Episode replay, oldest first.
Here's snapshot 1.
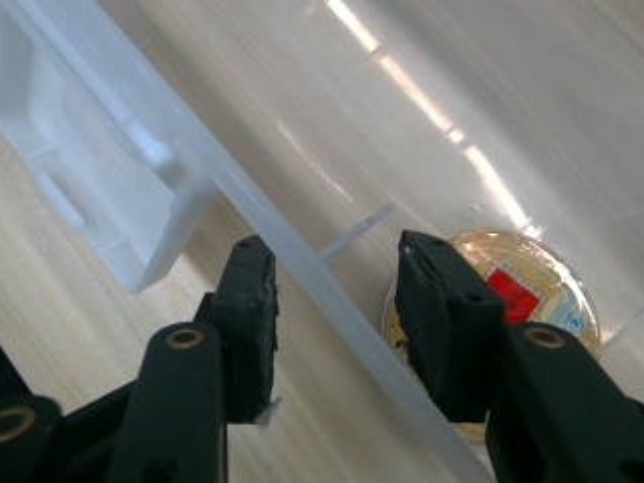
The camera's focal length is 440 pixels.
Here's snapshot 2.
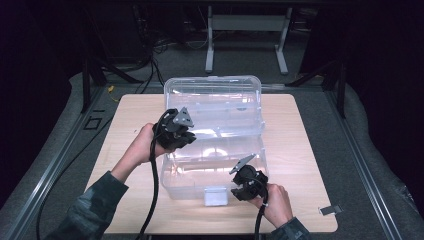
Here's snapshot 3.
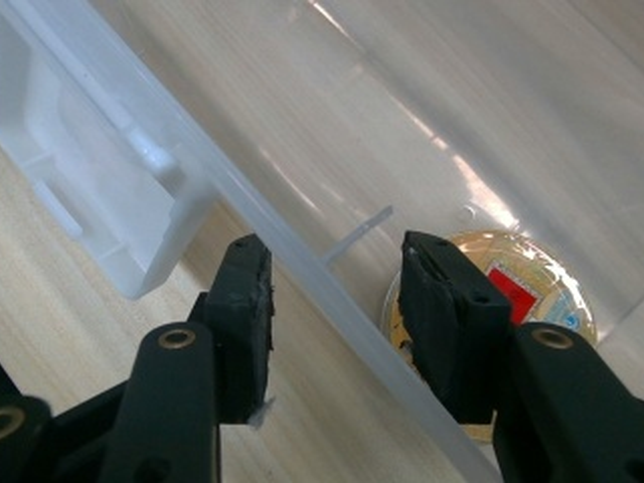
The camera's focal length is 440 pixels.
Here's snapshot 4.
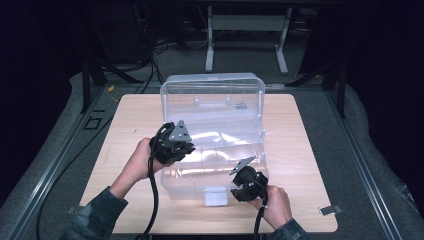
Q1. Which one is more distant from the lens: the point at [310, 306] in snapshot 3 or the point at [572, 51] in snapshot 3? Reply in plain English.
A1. That would be the point at [572, 51] in snapshot 3.

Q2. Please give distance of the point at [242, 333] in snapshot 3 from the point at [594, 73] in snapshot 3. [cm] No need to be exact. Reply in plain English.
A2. About 20 cm.

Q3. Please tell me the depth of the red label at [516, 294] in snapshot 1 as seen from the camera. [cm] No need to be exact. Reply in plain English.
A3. Its depth is about 15 cm.

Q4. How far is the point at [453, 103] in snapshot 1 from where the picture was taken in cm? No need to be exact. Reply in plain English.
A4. Roughly 19 cm.

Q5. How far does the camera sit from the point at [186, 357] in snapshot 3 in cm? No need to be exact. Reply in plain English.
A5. It's about 7 cm away.

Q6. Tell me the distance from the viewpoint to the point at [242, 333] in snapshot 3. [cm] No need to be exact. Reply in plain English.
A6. Depth: 7 cm.

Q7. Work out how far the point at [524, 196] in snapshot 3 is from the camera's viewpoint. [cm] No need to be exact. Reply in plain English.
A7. Looks like 19 cm.

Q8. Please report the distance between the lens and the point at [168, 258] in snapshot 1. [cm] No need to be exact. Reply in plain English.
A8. I'd say 10 cm.

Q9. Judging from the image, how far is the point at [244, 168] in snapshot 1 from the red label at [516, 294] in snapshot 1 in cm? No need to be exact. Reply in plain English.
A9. Around 11 cm, point to point.

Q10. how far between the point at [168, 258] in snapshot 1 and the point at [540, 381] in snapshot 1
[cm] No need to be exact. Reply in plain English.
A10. 8 cm or so.

